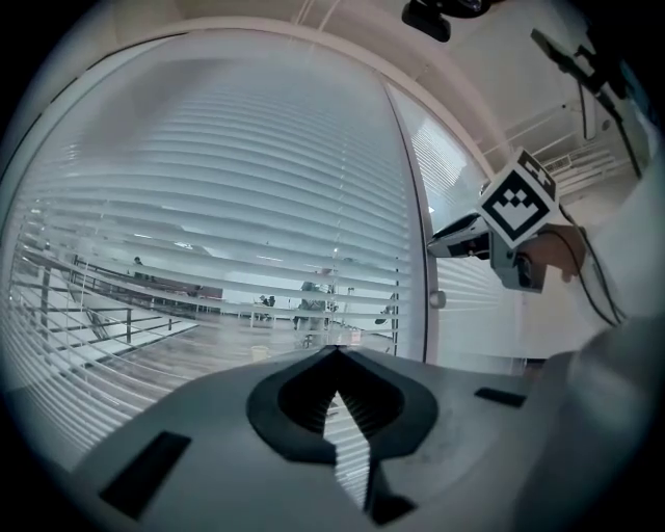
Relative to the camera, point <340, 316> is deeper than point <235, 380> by 15.4 cm.
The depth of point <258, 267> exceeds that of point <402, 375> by 11.8 cm.
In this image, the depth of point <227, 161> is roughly 17.6 cm.
